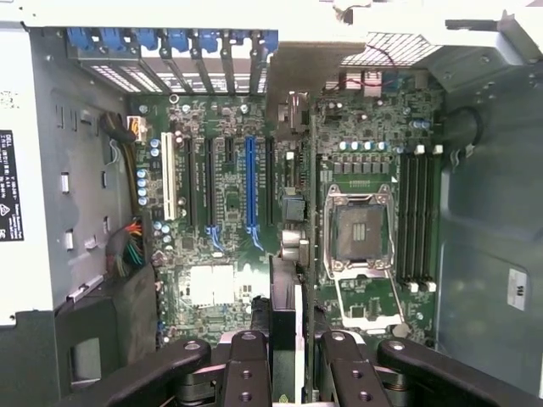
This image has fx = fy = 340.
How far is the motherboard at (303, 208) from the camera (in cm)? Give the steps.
Physical size ≈ 31.0 cm
Edges: (147, 210), (438, 207)
Apparent size = √((438 - 147)² + (210 - 207)²) = 291 px
Depth = focal length × physical size / apparent size = 340 × 31.0 / 291 = 36.2 cm
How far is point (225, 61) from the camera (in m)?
0.238
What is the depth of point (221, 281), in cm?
35.0
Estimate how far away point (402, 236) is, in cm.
36.2
